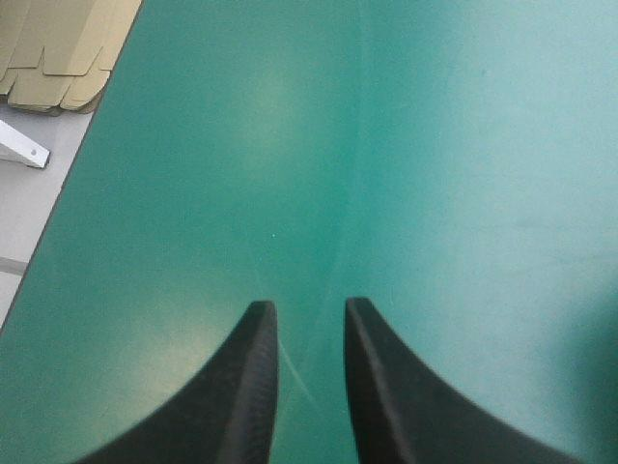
Input: How far away does the surface at x=534, y=388 sit from the point where this was shot? Use cm.
Output: around 24.6 centimeters
Input: Is the camera more than 18 centimeters away from the surface at x=333, y=358? (yes/no)
Output: yes
Input: Distance of the surface at x=163, y=172 from the lens? Use cm.
Output: around 32.2 centimeters
